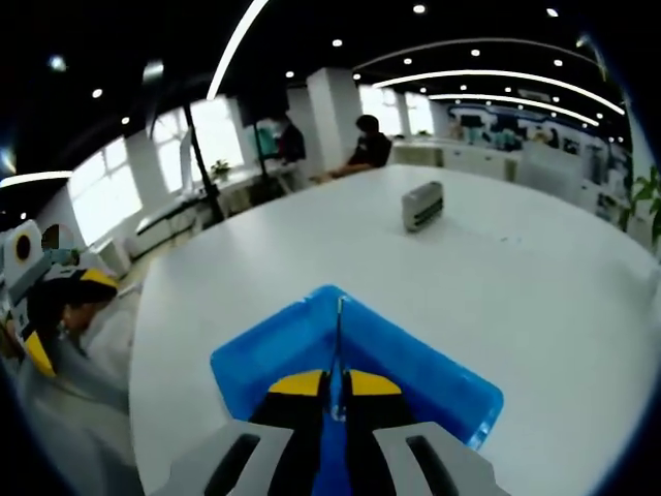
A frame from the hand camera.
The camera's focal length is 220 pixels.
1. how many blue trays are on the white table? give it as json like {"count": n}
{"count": 1}
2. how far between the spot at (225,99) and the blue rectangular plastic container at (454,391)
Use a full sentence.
The distance separating the spot at (225,99) and the blue rectangular plastic container at (454,391) is roughly 456 cm.
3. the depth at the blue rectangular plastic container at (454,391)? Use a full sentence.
The camera sees the blue rectangular plastic container at (454,391) at a depth of 10 cm.
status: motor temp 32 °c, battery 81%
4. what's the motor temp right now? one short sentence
the motor temp is 32 °c.
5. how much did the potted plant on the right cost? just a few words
can't tell from the photo
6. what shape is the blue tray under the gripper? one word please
rectangular
